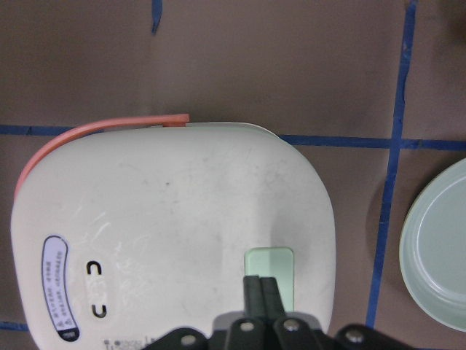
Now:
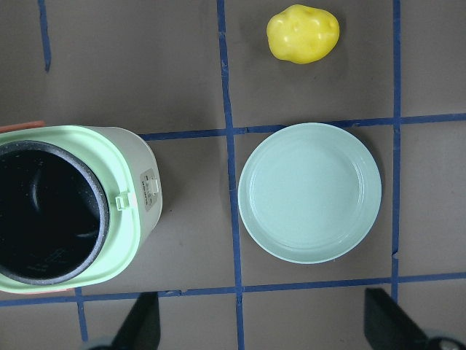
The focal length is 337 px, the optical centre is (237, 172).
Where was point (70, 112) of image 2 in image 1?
[179, 94]
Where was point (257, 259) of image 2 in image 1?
[398, 314]
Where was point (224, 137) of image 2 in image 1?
[386, 150]
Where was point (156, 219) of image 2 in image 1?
hidden
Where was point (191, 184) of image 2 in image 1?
hidden
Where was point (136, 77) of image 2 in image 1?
[278, 54]
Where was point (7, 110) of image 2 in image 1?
[91, 82]
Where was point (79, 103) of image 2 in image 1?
[193, 82]
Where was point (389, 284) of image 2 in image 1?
out of view
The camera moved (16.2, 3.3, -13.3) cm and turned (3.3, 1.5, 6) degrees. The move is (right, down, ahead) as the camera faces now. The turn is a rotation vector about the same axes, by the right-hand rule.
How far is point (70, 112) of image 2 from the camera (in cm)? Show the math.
Same point in image 1: (179, 94)
Lens distortion: small
Corrected for the turn = (179, 94) rotated by (-3.3, -1.5, -6) degrees = (164, 121)
Disparity in x = 164 - 70 = 94 px
Pixels from centre = 164 - 237 = -73 px
Depth = (focal length * move right - pixels from centre * move ahead) / disparity = (337 * 16.2 - (-73) * (-13.3)) / 94 = (5459.4 - 970.9) / 94 = 4488.5 / 94 = 47.8 cm
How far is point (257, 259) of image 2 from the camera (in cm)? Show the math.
Same point in image 1: (398, 314)
Lens distortion: small
Corrected for the turn = (398, 314) rotated by (-3.3, -1.5, -6) degrees = (406, 318)
Disparity in x = 406 - 257 = 149 px
Pixels from centre = 406 - 237 = 169 px
Depth = (focal length * move right - pixels from centre * move ahead) / disparity = (337 * 16.2 - 169 * (-13.3)) / 149 = (5459.4 - (-2247.7)) / 149 = 7707.1 / 149 = 51.7 cm
